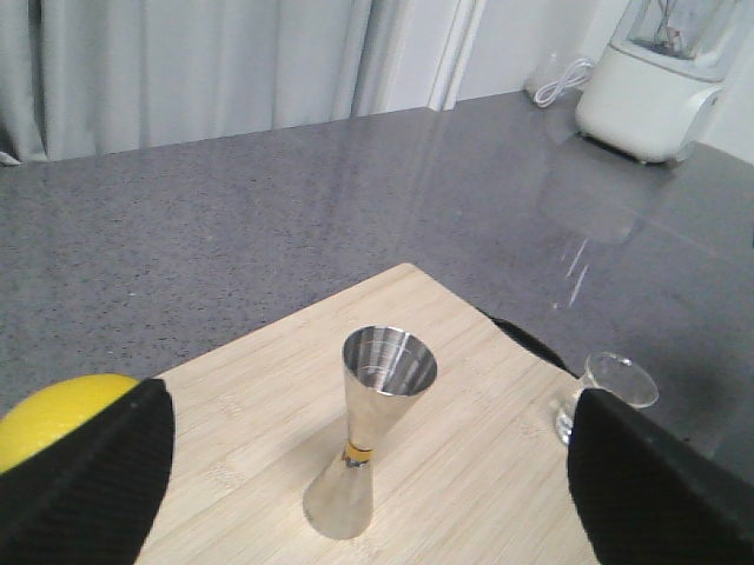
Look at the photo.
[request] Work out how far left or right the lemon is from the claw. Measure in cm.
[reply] left 14.3 cm
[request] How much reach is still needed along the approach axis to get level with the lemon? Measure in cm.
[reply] 13.3 cm
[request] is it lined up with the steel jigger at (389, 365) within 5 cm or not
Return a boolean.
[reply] false
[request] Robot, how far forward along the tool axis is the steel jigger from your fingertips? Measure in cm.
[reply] 15.6 cm
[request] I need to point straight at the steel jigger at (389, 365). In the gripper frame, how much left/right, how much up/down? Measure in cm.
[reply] right 0.8 cm, down 8.0 cm
